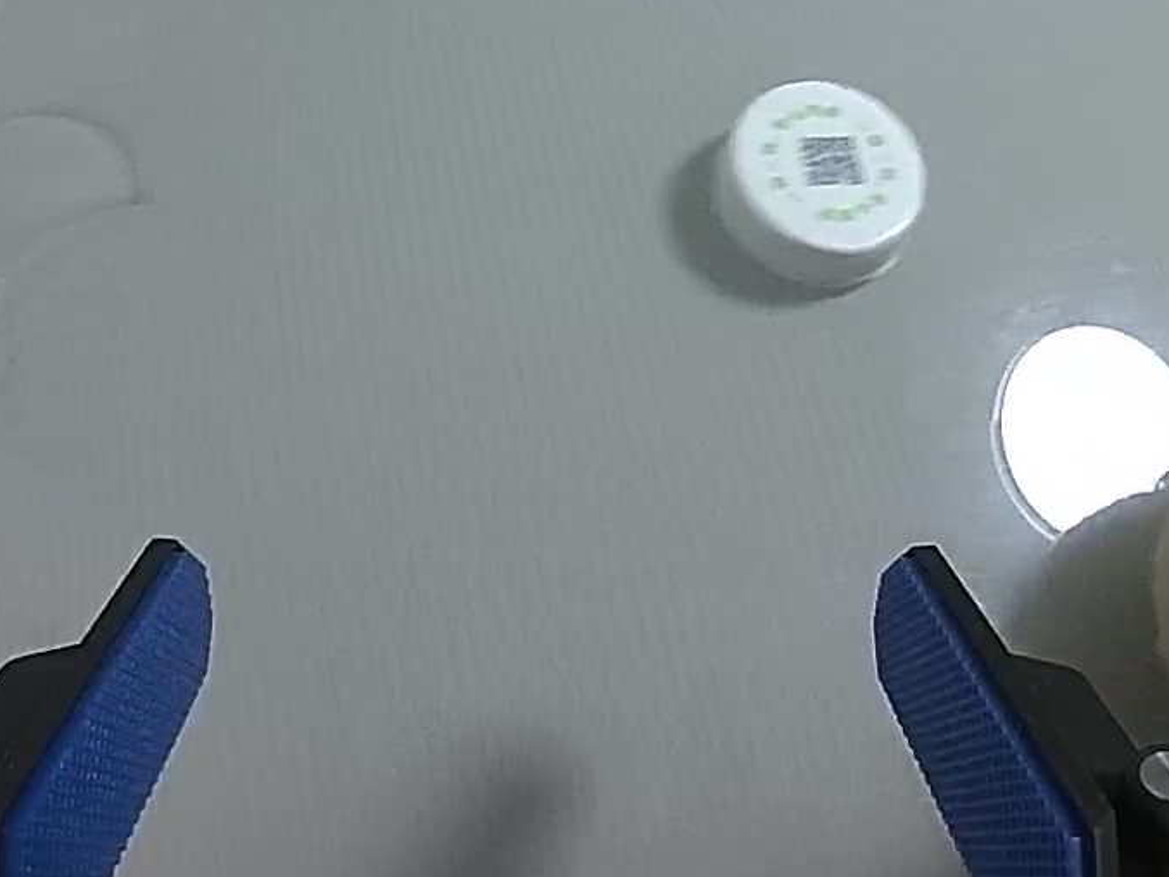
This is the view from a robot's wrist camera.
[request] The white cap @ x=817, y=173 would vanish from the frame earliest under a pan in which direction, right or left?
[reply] left
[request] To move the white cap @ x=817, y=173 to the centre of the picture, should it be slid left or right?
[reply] left
